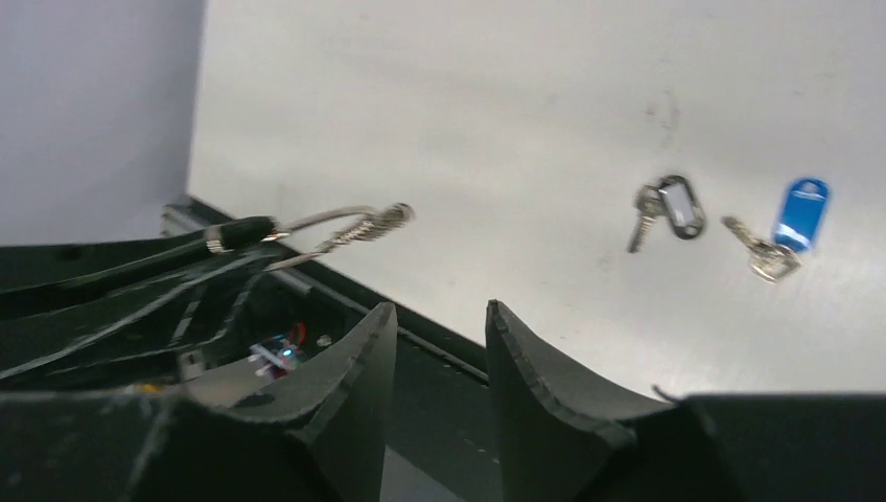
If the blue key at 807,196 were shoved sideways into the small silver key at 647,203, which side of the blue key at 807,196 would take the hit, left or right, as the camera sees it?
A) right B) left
B) left
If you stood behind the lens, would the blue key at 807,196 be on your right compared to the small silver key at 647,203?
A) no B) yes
B) yes
